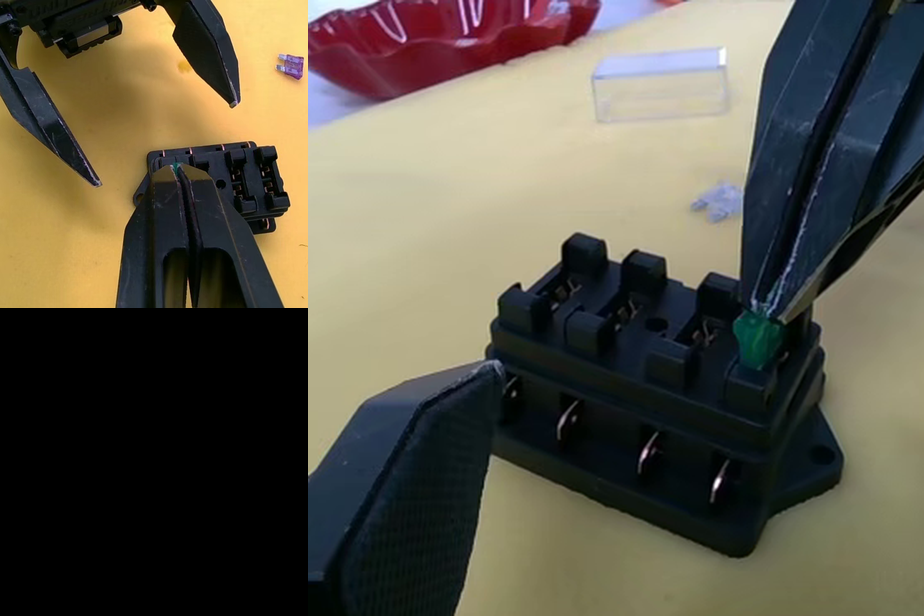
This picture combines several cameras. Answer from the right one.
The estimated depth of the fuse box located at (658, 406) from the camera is 128 mm.
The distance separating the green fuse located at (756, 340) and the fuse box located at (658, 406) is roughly 24 mm.
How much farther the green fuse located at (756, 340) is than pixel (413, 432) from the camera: 46 mm.
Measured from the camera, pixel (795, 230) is 109 mm away.
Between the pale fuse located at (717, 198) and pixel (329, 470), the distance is 200 mm.
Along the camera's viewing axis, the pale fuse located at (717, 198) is 246 mm out.
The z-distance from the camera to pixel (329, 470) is 66 mm.
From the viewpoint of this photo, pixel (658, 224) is 234 mm away.
